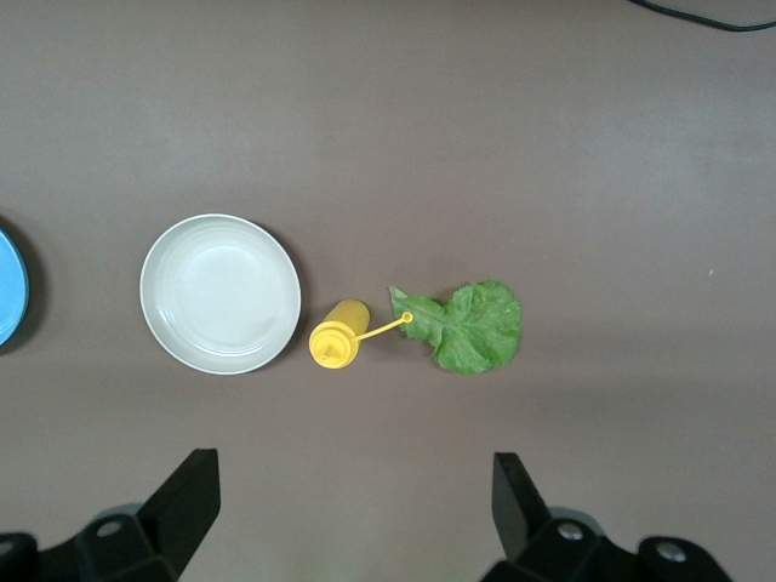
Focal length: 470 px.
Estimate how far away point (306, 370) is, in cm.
60.4
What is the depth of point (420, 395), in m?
0.606
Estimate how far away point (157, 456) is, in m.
0.631
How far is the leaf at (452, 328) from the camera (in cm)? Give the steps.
Real span ≈ 14.1 cm
Opposite edges: (406, 332), (519, 324)
Apparent span = √((519 − 406)² + (332 − 324)²) = 113 px
Depth = focal length × real span ÷ apparent span = 470 × 14.1 ÷ 113 = 58.6 cm
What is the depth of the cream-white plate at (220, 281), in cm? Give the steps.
Real span ≈ 19.6 cm
Opposite edges: (220, 215), (220, 374)
Apparent span = 374 − 215 = 159 px
Depth = focal length × real span ÷ apparent span = 470 × 19.6 ÷ 159 = 57.9 cm
